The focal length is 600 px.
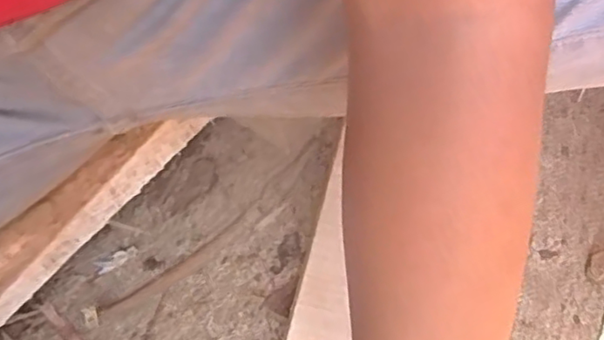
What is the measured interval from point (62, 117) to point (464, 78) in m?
0.227

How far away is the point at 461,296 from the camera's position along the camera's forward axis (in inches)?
7.05

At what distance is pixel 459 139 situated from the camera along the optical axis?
164 millimetres

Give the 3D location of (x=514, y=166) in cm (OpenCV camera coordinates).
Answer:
(6.2, -0.1, 16.7)

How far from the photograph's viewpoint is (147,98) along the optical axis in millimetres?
321

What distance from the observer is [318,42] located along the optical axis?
295 mm

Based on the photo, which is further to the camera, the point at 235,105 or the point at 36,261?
the point at 36,261

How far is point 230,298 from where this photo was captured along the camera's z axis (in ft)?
1.566

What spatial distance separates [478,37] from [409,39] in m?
0.021

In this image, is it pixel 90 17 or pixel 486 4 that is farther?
pixel 90 17

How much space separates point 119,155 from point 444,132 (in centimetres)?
30.7

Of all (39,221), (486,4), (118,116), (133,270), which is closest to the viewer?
(486,4)

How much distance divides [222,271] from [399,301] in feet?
1.065

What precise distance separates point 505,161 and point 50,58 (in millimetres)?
213

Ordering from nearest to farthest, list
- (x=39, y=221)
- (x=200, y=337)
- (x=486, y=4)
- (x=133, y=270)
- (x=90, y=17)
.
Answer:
(x=486, y=4), (x=90, y=17), (x=39, y=221), (x=200, y=337), (x=133, y=270)

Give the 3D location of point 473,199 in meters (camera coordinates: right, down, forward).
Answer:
(0.049, 0.008, 0.167)

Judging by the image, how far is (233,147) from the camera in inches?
22.30

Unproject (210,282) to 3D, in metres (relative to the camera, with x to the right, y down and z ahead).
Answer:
(-0.069, 0.088, 0.491)

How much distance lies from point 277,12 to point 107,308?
1.005 ft

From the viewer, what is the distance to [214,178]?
0.560 m

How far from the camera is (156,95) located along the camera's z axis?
32.1cm

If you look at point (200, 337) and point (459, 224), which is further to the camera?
point (200, 337)

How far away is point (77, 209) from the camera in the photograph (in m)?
0.420
